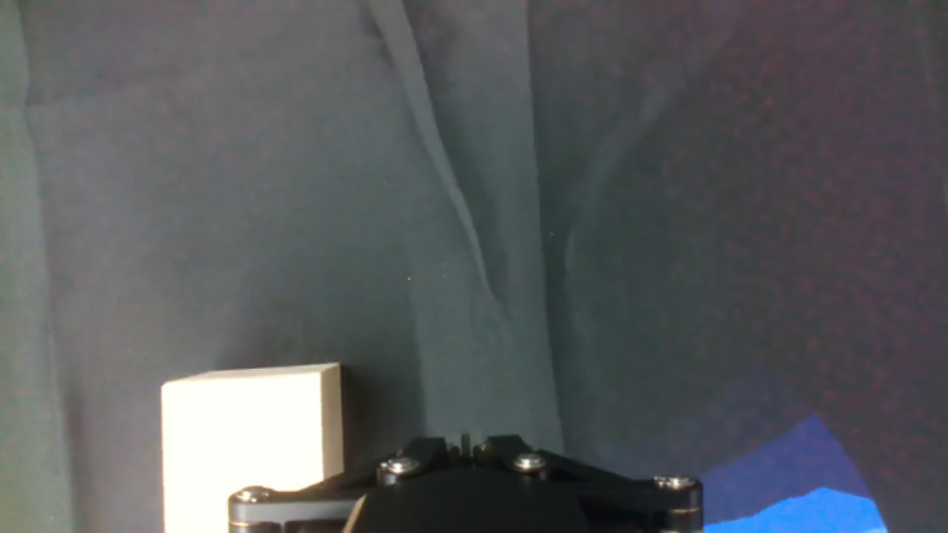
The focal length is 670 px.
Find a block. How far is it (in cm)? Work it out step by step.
Pixel: (252, 421)
Edges: (163, 452), (340, 445)
Apparent span = √((340 − 163)² + (452 − 445)²) = 177 px
Physical span ≈ 7.0 cm
Distance from the camera = focal length × physical span / apparent span = 670 × 7.0 / 177 = 26.5 cm
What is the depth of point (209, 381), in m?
0.263
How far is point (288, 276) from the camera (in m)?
0.322
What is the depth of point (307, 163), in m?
0.328
